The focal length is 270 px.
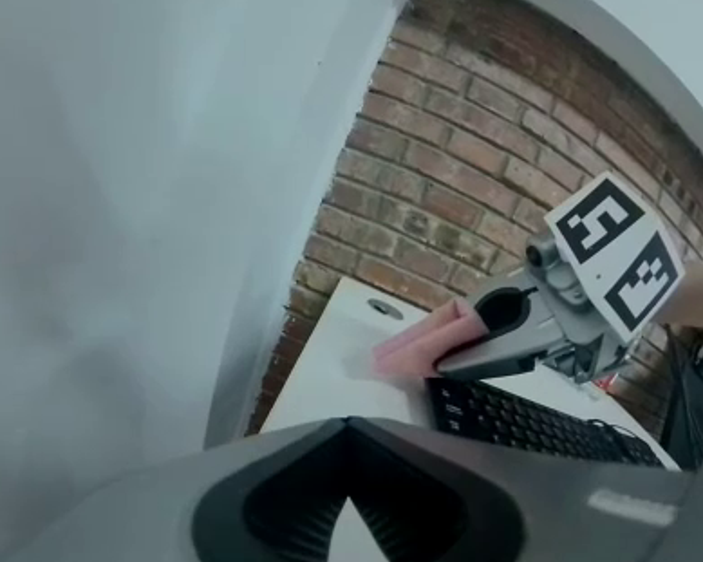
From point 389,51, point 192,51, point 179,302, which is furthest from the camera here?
point 389,51

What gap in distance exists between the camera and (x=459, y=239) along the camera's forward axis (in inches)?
20.23

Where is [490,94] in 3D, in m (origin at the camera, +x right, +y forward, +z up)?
(0.273, 0.444, 0.363)

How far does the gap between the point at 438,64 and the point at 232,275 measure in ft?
1.76

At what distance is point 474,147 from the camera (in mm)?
472

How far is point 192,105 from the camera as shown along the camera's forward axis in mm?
284

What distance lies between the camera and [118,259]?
27.9cm

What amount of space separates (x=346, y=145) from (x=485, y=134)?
26.9 cm

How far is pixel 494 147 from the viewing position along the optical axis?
1.534 ft

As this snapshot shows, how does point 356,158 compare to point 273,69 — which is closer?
point 273,69

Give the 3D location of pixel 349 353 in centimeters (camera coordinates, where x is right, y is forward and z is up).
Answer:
(-0.2, 27.7, -7.5)

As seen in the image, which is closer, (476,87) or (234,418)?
(476,87)

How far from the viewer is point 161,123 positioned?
256mm

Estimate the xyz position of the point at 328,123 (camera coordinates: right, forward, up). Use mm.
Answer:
(-36, 407, 256)

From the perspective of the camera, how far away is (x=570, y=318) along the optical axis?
16.1cm

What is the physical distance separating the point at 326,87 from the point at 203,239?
27.6 cm

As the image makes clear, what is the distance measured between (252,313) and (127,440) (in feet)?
1.27

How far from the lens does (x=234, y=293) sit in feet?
1.21

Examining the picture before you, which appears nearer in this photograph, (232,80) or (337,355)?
(337,355)

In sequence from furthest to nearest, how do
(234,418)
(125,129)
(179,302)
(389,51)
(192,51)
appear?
1. (234,418)
2. (389,51)
3. (179,302)
4. (192,51)
5. (125,129)

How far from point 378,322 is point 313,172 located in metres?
0.27

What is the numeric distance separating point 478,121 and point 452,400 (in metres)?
0.50

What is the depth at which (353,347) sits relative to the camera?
0.29m
